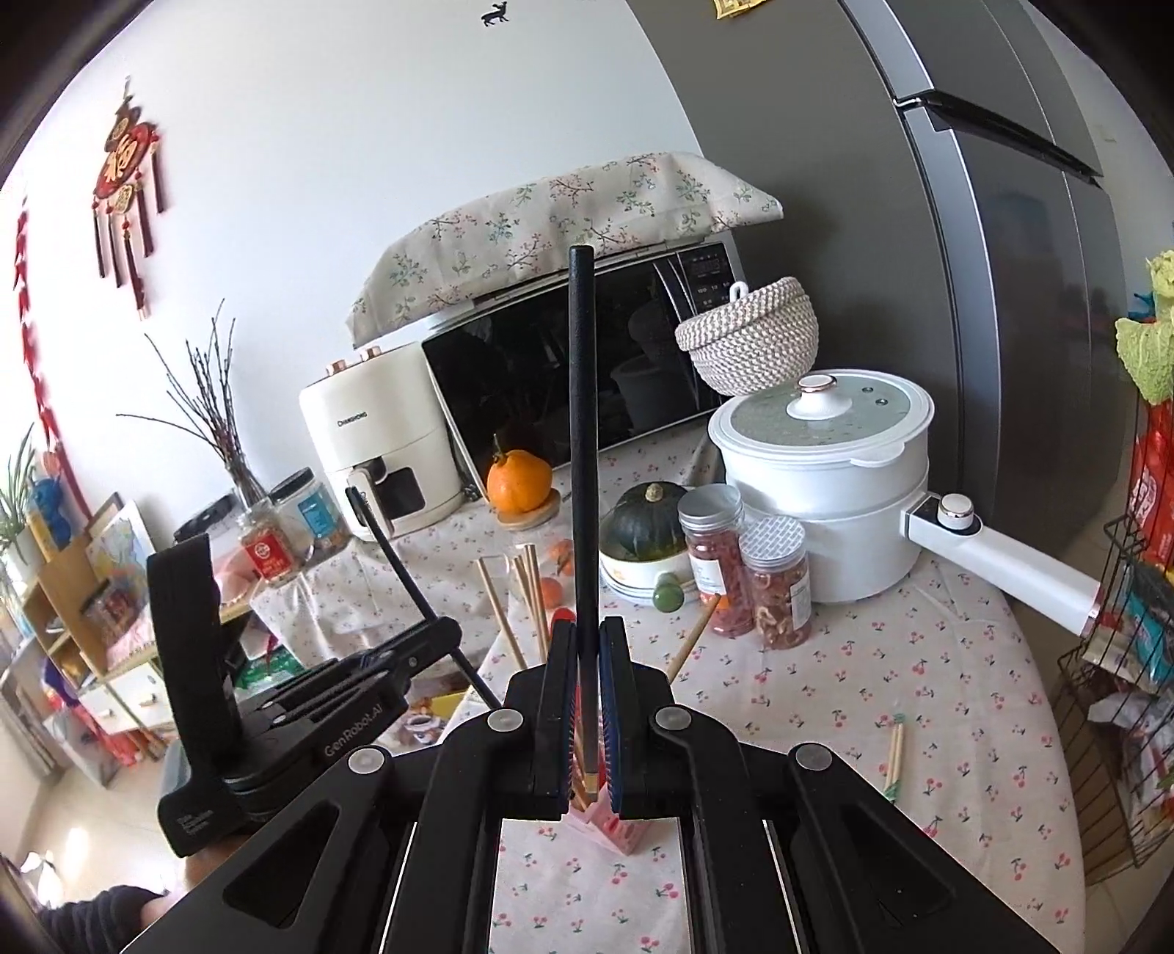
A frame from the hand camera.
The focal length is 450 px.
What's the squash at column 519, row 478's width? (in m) approx. 0.075 m
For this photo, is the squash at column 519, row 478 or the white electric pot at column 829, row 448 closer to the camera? the white electric pot
